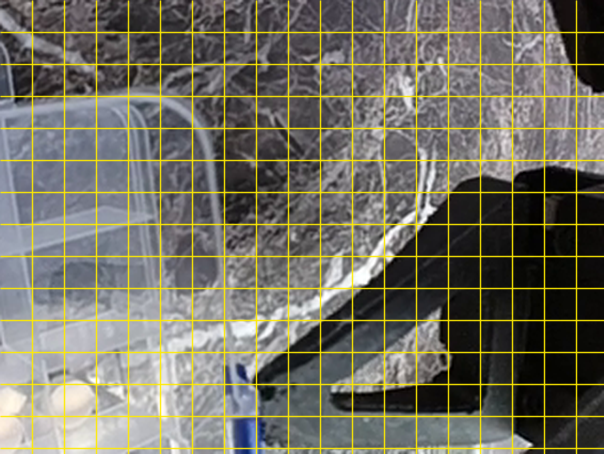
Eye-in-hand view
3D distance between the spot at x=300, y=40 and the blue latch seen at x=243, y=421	119 millimetres
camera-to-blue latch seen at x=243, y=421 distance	117 millimetres
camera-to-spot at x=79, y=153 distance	135 millimetres
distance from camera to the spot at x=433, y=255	137 millimetres
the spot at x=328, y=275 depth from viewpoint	212 millimetres
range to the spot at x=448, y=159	267 millimetres
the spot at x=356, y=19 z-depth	212 millimetres
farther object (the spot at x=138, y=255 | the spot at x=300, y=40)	the spot at x=300, y=40
